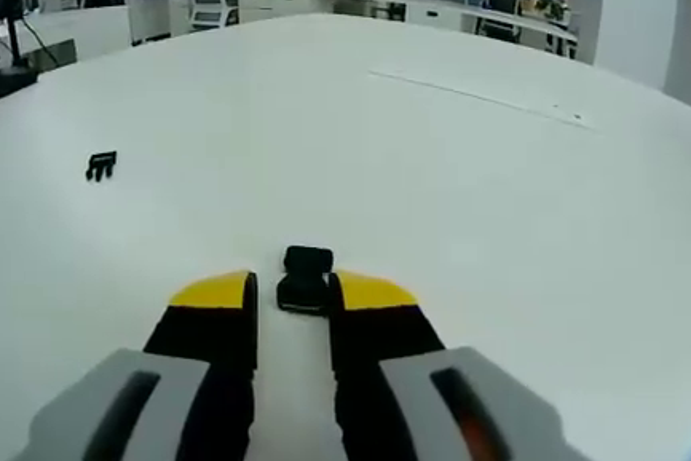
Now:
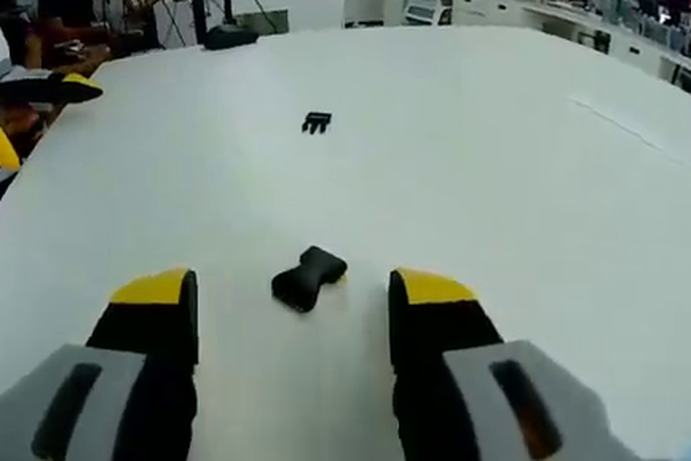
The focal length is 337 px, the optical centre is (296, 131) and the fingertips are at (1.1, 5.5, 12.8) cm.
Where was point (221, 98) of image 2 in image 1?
[2, 156]
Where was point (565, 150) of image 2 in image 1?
[389, 126]
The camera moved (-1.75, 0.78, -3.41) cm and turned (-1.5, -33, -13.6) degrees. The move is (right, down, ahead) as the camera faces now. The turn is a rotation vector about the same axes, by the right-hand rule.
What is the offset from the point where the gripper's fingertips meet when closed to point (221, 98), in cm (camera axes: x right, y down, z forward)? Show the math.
In image 1: (2, 156)
Lens distortion: too large to triangulate
Depth by eye: about 34.4 cm
Right of the camera: about -7.8 cm
Down from the camera: about -3.5 cm
From the fingertips = (right, down, depth) - fingertips = (-7.8, -3.5, 34.4) - (1.1, 5.5, 12.8) = (-8.9, -9.0, 21.6) cm
Between the fingers? no
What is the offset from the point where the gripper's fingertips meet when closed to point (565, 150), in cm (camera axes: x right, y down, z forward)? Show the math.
In image 1: (389, 126)
Lens distortion: too large to triangulate
Depth by eye: about 21.6 cm
Right of the camera: about 22.7 cm
Down from the camera: about 1.7 cm
From the fingertips = (right, down, depth) - fingertips = (22.7, 1.7, 21.6) - (1.1, 5.5, 12.8) = (21.6, -3.8, 8.8) cm
Between the fingers? no
